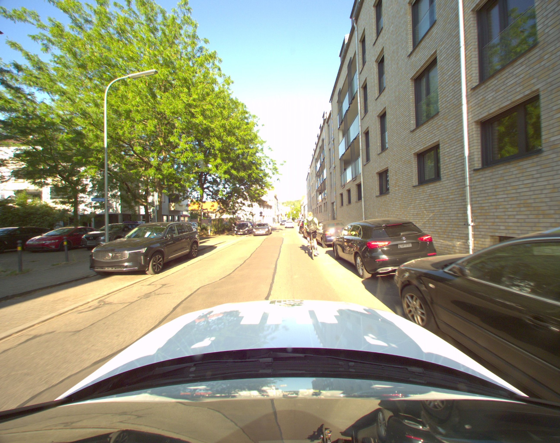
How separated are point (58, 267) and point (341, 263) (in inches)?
420

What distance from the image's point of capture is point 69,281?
6.45 meters

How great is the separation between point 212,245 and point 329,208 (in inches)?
644

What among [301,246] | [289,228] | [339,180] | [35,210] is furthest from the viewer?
[289,228]

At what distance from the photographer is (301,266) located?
706 cm

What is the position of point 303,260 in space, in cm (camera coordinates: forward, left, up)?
(792, -74, -151)

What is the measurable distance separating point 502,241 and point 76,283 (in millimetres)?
9564

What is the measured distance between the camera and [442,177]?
6.69 m

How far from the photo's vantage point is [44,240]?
12.0 m

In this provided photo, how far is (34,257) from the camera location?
1059cm

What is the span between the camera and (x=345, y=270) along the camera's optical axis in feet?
20.8

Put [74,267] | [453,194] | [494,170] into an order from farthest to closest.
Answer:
[74,267] > [453,194] > [494,170]

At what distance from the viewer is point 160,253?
24.5 ft

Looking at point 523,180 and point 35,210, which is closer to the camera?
point 523,180

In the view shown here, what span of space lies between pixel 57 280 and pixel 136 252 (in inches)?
96.8

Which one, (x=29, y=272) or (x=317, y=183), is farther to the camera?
(x=317, y=183)

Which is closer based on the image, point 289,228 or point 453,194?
point 453,194

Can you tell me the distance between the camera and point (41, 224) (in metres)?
22.9

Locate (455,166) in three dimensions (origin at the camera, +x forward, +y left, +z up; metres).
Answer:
(6.16, -5.05, 1.57)

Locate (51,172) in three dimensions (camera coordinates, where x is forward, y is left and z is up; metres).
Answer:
(12.97, 14.37, 2.94)

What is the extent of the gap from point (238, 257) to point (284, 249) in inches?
108

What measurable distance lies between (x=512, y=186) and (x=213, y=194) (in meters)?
26.7

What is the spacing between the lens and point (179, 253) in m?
8.85
